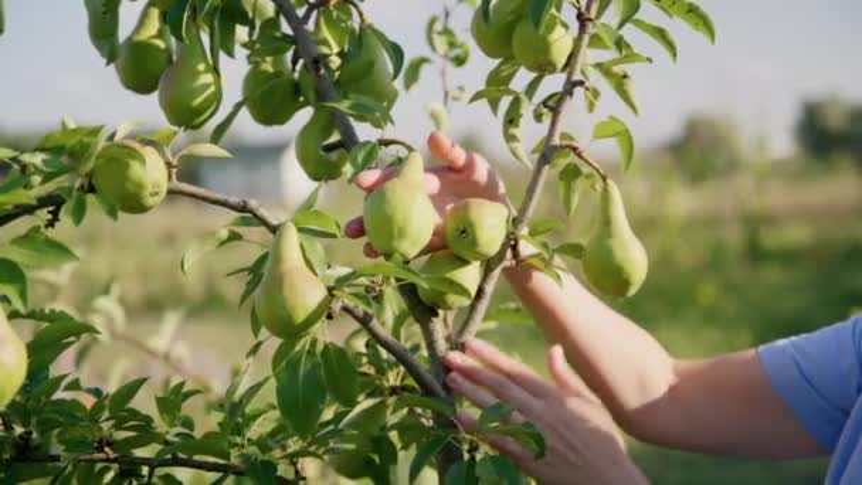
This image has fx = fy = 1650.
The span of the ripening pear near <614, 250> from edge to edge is 0.05m.
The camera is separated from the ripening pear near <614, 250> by 1.39m.
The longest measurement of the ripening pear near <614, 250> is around 0.10m.
